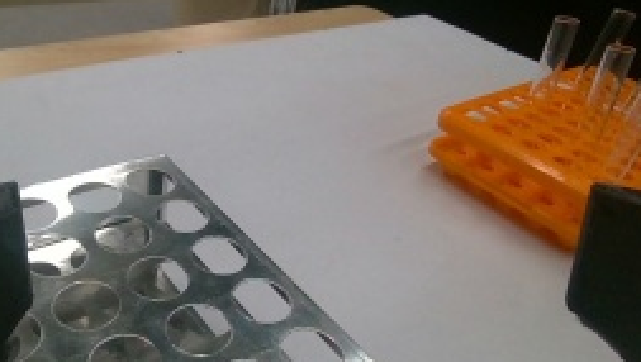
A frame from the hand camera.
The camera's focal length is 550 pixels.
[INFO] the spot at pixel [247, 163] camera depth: 0.37 m.
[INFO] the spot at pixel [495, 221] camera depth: 0.38 m.
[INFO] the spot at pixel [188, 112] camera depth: 0.41 m.
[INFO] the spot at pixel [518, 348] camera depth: 0.29 m.
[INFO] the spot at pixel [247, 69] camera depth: 0.50 m.
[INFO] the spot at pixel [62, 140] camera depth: 0.35 m.
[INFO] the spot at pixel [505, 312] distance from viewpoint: 0.31 m.
